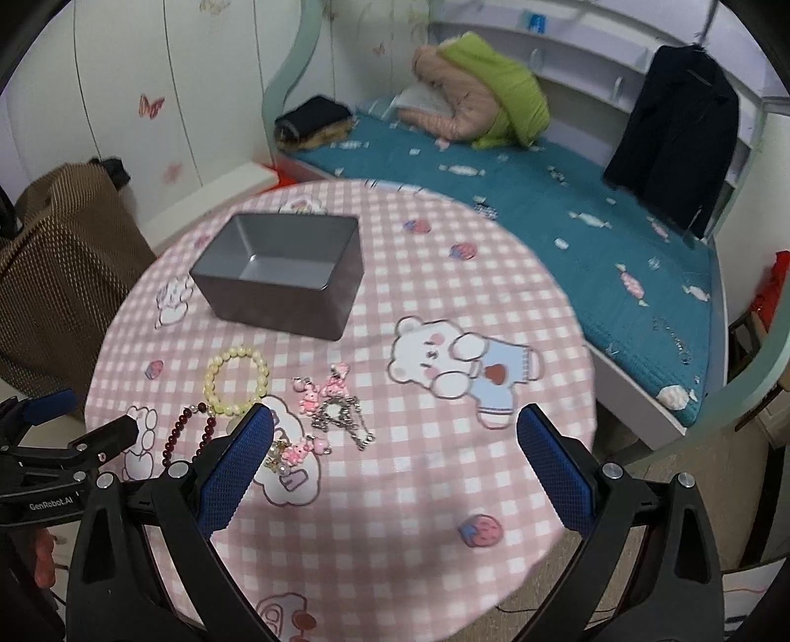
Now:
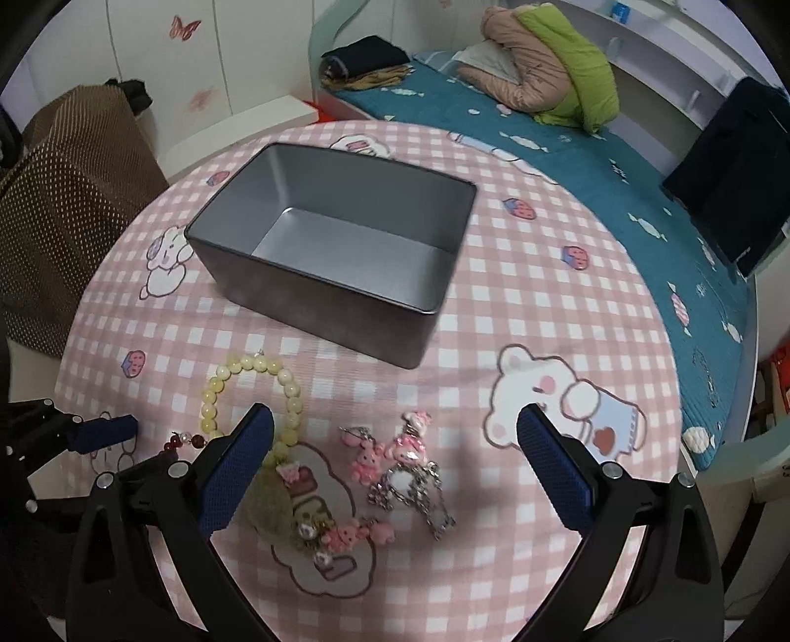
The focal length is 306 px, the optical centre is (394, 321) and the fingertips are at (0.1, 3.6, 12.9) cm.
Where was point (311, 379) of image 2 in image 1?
[274, 355]
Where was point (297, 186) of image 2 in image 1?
[257, 241]
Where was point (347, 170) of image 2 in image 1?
[286, 225]
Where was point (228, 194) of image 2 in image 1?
[212, 251]
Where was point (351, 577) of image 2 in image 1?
[305, 486]
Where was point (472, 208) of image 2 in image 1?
[354, 232]
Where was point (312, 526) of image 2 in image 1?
[276, 447]
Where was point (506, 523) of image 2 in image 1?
[415, 437]
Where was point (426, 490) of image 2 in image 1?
[350, 414]
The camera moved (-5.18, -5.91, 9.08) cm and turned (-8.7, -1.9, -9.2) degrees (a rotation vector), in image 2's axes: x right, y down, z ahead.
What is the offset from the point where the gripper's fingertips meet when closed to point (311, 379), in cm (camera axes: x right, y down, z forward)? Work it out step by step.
Same point in image 1: (274, 355)
Lens distortion: small
Without the rotation = (274, 355) rotated by (8.7, 1.9, 9.2) degrees = (285, 290)
Shift in y = 290 - 379 = -89 px
Pixels from centre = 290 - 321 = -31 px
Depth = (focal length * move down - pixels from centre * move ahead) / shift = (306 * (-5.91) - (-31) * 9.08) / (-89) = (-1808.46 - (-281.48)) / (-89) = -1526.98 / (-89) = 17.2 cm
Right of the camera ≈ -4.8 cm
Down from the camera ≈ 3.4 cm
Offset = (right, down, depth) - fingertips = (-4.8, 3.4, 17.2) - (0.1, 3.6, 12.9) = (-4.9, -0.2, 4.3) cm
Would closing now pinch that exact spot? no
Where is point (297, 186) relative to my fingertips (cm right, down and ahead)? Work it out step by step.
Same point in image 1: (257, 241)
Lens distortion: too large to triangulate
Depth ≈ 20.4 cm
Right of the camera ≈ -7.2 cm
Down from the camera ≈ -10.0 cm
Offset = (right, down, depth) - fingertips = (-7.2, -10.0, 20.4) - (0.1, 3.6, 12.9) = (-7.3, -13.6, 7.5) cm
Would closing now pinch that exact spot? no
